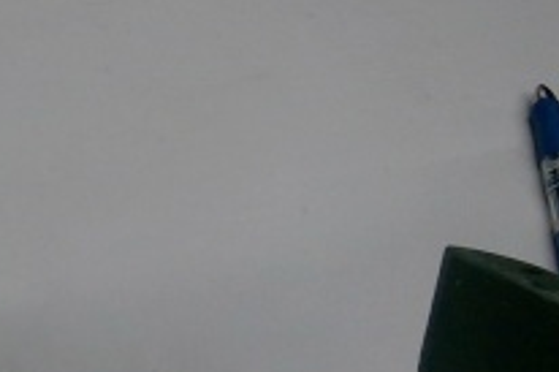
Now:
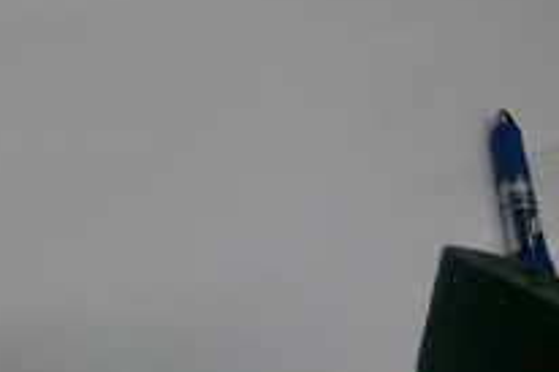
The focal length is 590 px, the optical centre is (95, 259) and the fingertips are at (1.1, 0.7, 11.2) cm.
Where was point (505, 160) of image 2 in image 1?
[546, 136]
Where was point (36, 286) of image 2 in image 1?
[56, 266]
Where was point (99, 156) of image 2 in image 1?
[120, 133]
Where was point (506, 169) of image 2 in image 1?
[547, 146]
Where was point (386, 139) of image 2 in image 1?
[419, 116]
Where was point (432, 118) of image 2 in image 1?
[467, 94]
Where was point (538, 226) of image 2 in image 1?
out of view
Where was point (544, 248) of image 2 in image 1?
out of view
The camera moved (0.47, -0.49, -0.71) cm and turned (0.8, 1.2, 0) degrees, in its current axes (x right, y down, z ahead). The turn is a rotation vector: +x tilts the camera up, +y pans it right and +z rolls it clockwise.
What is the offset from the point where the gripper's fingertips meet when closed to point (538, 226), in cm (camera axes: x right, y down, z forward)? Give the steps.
Same point in image 1: out of view, so can't triangulate
Estimated depth ≈ 23.5 cm
Right of the camera ≈ 17.9 cm
Down from the camera ≈ -1.3 cm
From the fingertips = (right, down, depth) - fingertips = (17.9, -1.3, 23.5) - (1.1, 0.7, 11.2) = (16.8, -2.0, 12.3) cm
Would closing now pinch that exact spot? no
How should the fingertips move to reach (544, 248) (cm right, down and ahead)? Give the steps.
Same point in image 1: out of view, so can't triangulate
Estimated depth ≈ 22.9 cm
Right of the camera ≈ 17.7 cm
Down from the camera ≈ -0.4 cm
From the fingertips = (right, down, depth) - fingertips = (17.7, -0.4, 22.9) - (1.1, 0.7, 11.2) = (16.6, -1.1, 11.7) cm
Would closing now pinch that exact spot? no
